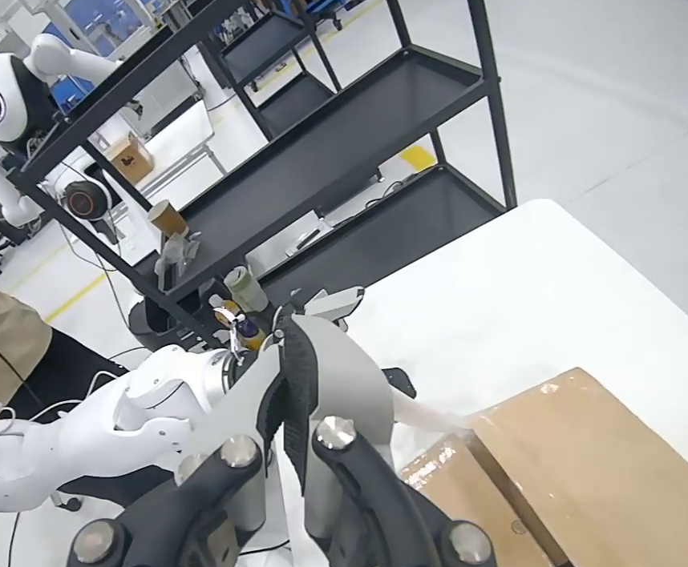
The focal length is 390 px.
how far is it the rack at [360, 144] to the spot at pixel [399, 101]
approximately 0.137 meters

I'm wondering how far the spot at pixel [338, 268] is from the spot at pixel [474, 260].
approximately 0.470 meters

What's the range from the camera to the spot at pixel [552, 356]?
approximately 0.532 meters

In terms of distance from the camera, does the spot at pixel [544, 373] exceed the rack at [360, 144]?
nope

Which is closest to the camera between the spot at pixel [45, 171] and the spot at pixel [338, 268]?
the spot at pixel [45, 171]

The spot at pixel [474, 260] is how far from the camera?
approximately 0.670 meters

